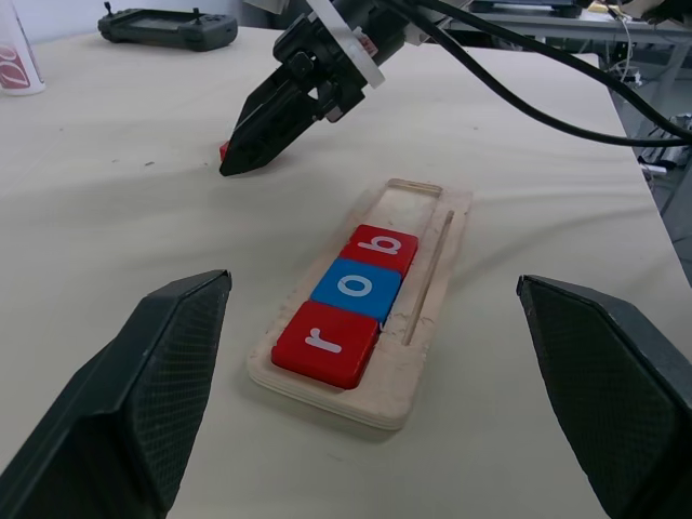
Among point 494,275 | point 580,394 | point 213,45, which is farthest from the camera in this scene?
point 213,45

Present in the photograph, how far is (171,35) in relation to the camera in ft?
1.952

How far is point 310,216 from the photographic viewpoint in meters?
0.262

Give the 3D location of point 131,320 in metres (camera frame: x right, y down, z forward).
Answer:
(-0.035, 0.010, 0.070)

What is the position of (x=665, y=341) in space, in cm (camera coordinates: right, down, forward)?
(5.1, 1.3, 6.7)

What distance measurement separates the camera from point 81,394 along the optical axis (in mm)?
58

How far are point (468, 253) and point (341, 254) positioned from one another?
0.075 meters

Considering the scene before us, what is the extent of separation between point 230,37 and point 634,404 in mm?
730

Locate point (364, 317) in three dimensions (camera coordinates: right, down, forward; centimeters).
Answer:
(0.8, 2.3, 17.7)

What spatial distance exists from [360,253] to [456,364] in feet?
0.237

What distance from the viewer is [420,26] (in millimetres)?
224

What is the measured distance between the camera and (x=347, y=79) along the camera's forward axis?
0.877 ft

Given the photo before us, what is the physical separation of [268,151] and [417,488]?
232mm

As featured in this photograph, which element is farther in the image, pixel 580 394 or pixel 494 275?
pixel 494 275

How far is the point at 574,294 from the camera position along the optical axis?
0.081m

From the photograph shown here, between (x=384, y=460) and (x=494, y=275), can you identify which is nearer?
(x=384, y=460)

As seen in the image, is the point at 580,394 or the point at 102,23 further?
the point at 102,23

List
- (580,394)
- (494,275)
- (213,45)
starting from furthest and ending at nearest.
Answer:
(213,45) > (494,275) > (580,394)

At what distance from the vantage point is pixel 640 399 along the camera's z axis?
0.063 metres

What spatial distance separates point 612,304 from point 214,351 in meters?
0.078

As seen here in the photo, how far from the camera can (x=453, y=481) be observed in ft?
0.445

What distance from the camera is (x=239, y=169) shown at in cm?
30.0

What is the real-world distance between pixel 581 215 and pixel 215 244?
22.5 centimetres
